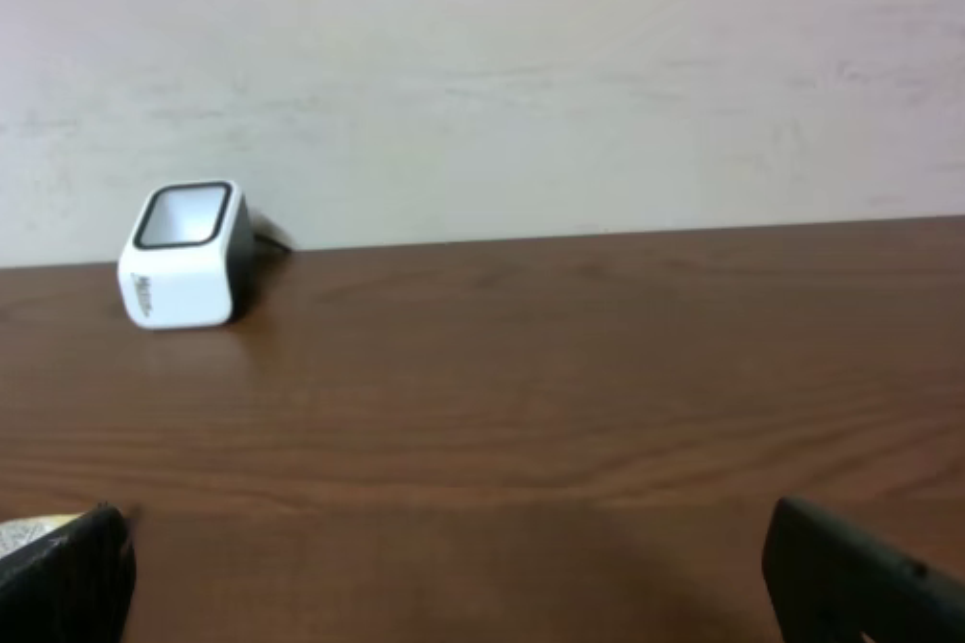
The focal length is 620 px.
Ignoring sideways offset, the scanner is ahead of the fingertips along the approach axis by 37.4 centimetres.
To center on the scanner, the arm must translate left.
